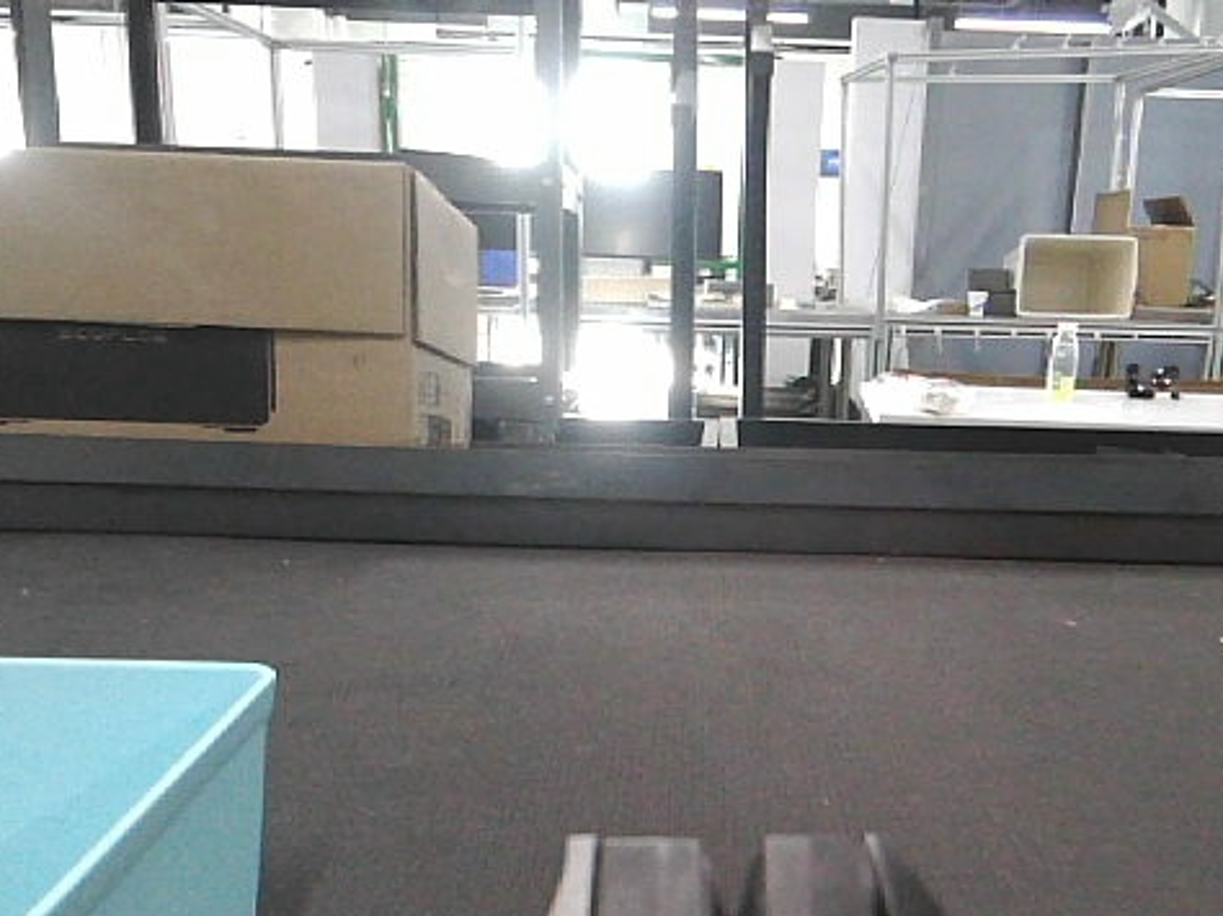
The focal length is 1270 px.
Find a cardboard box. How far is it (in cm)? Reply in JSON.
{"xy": [132, 251], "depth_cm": 95.3}
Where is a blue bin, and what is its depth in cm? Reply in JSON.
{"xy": [81, 798], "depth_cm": 42.3}
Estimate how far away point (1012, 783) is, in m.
0.583
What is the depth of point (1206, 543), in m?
0.986
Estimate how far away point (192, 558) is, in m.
0.907
